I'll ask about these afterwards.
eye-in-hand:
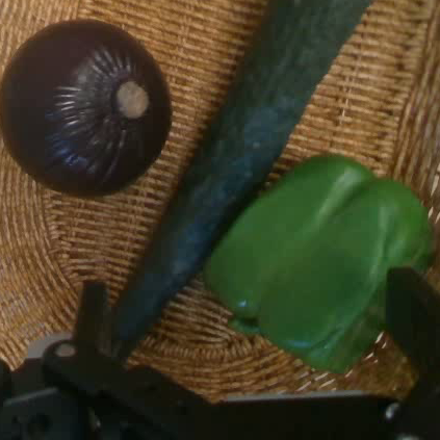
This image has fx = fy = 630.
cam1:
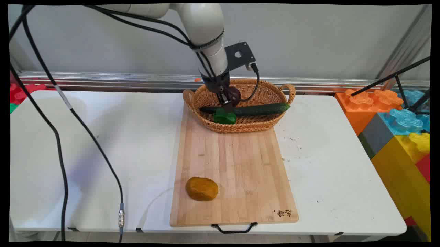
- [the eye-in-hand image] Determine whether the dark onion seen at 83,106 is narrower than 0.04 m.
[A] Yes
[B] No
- B
